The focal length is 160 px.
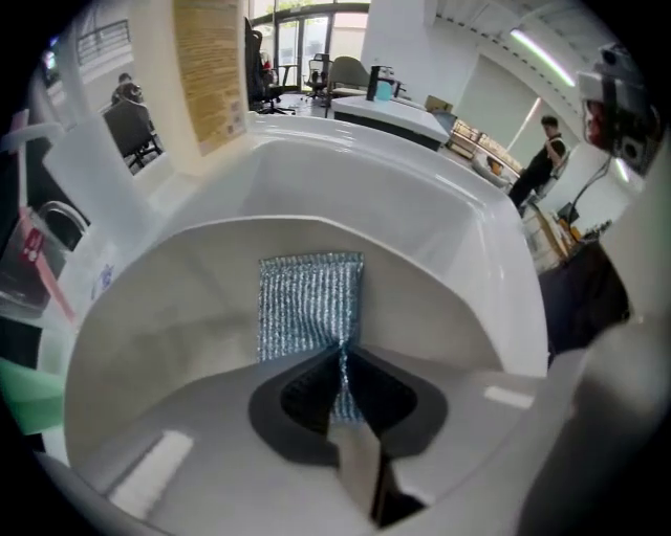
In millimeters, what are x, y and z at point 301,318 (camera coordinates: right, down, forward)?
(-31, 39, 121)

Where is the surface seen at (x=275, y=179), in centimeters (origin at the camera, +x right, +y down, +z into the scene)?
(-9.4, -13.1, 20.2)

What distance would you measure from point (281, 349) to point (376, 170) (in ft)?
0.703

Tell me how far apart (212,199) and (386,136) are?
0.767ft

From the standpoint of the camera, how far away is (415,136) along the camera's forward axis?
0.400 meters

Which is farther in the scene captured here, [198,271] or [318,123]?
[318,123]

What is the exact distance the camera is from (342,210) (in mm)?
219

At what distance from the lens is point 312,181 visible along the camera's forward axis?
201 millimetres

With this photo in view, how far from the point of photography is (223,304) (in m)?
0.133

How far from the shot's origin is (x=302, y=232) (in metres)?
0.122

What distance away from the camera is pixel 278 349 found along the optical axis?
4.61 inches

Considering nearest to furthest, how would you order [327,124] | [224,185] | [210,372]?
[210,372] < [224,185] < [327,124]

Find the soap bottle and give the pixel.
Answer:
(210,72)

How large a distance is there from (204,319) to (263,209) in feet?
0.532

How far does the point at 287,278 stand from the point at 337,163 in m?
0.155

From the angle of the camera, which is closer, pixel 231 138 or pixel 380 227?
pixel 231 138

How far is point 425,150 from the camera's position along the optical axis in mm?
172

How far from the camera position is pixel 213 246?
0.116 meters
